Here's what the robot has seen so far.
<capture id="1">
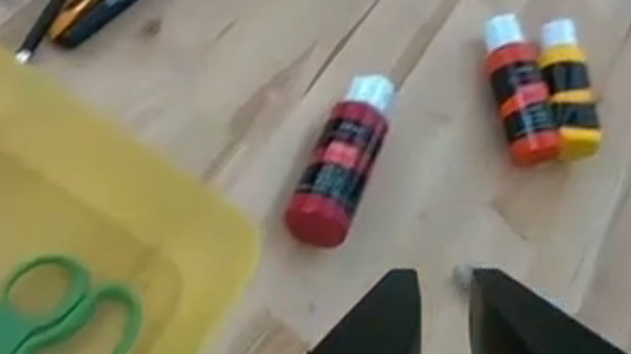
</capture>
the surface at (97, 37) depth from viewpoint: 35.5 centimeters.
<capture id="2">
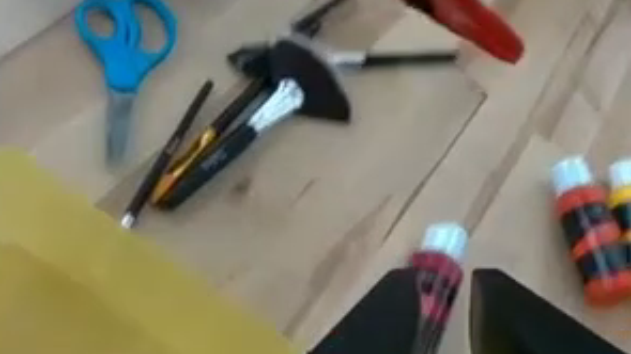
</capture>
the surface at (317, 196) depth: 41.3 centimeters.
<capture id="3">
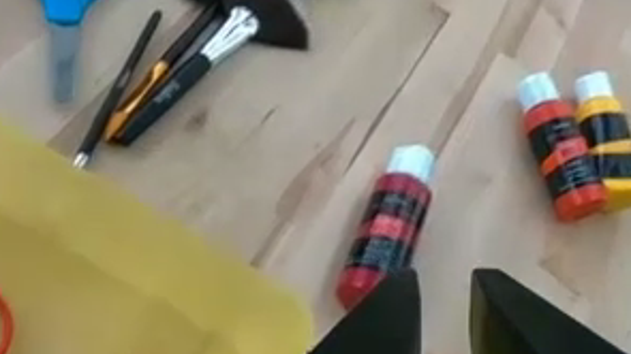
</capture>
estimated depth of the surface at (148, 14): 40.9 centimeters.
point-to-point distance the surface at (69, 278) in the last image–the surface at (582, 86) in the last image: 35.9 centimeters.
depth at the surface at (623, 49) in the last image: 54.9 centimeters.
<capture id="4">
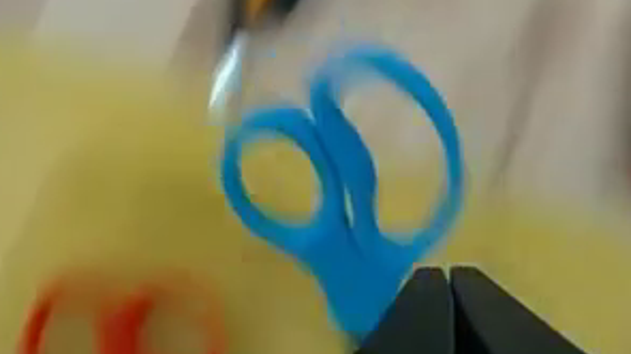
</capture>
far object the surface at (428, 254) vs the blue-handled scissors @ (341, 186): The surface at (428, 254).
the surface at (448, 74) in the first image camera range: 44.9 centimeters.
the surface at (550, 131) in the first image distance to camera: 42.5 centimeters.
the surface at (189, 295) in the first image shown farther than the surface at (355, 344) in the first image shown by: 24.7 centimeters.
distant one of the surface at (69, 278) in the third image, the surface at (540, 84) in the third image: The surface at (540, 84) in the third image.
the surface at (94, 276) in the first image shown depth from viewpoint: 31.3 centimeters.
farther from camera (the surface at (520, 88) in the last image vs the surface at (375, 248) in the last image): The surface at (520, 88) in the last image.
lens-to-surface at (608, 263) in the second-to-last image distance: 44.0 centimeters.
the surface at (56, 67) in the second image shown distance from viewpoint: 39.8 centimeters.
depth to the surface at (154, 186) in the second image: 38.0 centimeters.
